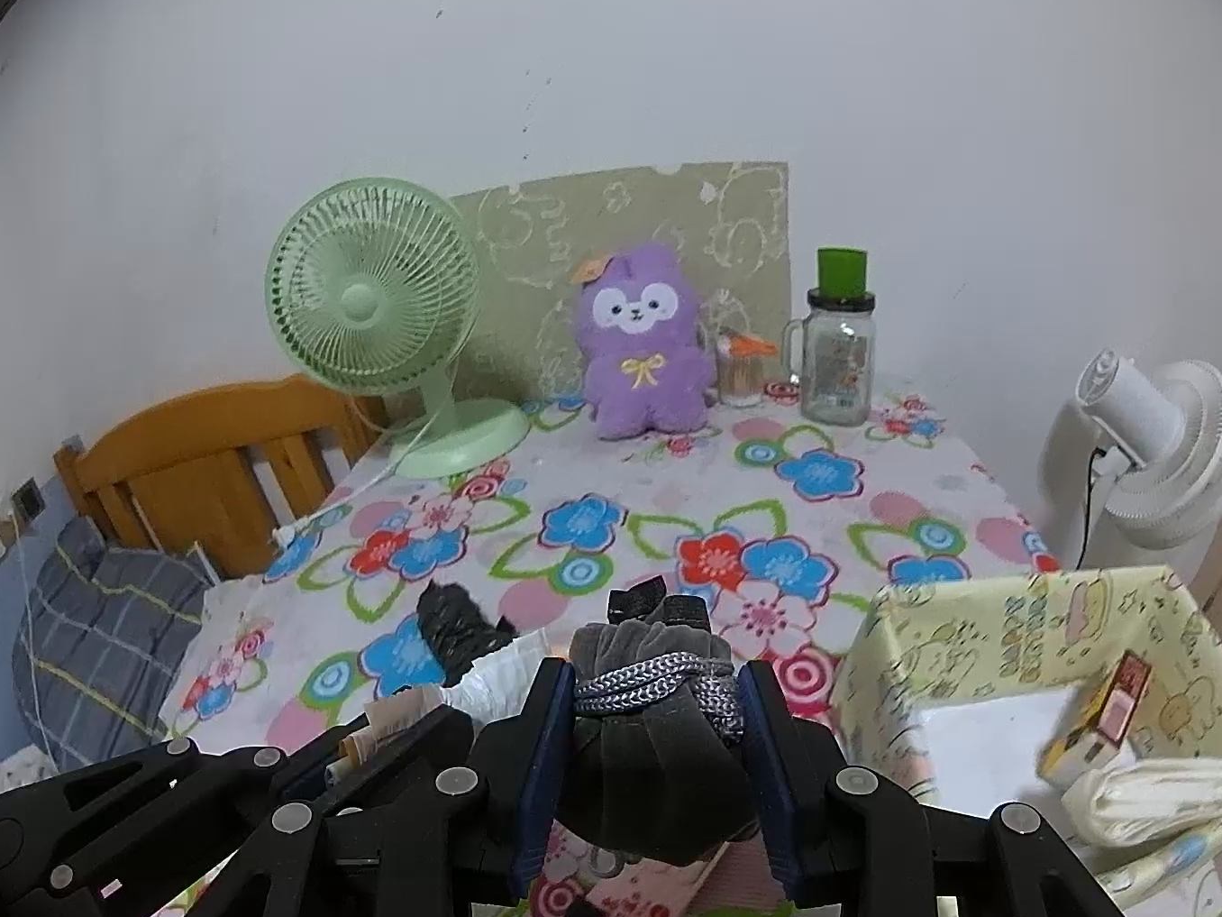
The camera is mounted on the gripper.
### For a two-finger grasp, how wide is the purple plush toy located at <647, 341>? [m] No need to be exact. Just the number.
0.14

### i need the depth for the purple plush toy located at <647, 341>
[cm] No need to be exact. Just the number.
55

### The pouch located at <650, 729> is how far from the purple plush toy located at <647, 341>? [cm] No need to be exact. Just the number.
50

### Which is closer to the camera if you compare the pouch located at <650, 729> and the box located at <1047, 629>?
pouch

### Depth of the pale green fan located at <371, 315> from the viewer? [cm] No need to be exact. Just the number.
41

